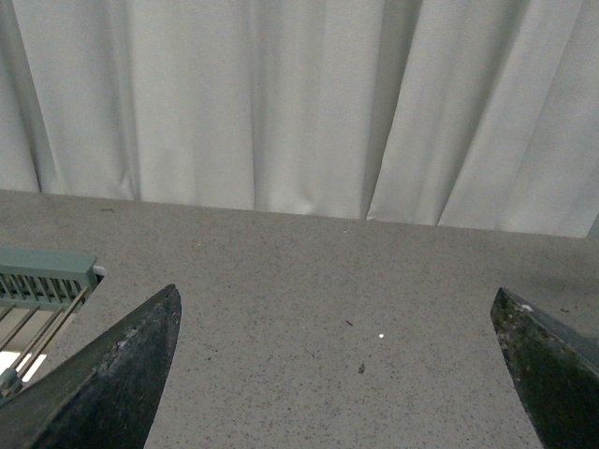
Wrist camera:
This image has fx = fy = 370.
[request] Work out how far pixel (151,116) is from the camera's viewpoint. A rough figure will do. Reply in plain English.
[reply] It's about 0.58m away.
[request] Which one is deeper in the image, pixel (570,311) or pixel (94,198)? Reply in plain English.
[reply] Pixel (94,198) is deeper.
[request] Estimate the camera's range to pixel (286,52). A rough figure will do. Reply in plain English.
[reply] Approximately 0.53m.
